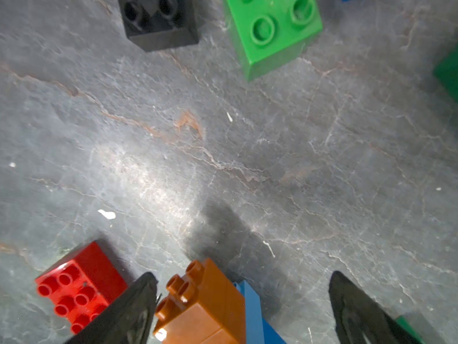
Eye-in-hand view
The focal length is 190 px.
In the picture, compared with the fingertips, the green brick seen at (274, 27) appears higher.
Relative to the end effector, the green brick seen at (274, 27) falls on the right.
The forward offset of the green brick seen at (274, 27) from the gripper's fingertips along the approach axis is 0.9 inches.
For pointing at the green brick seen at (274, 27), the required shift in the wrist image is up.
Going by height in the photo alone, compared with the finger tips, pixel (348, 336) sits lower.
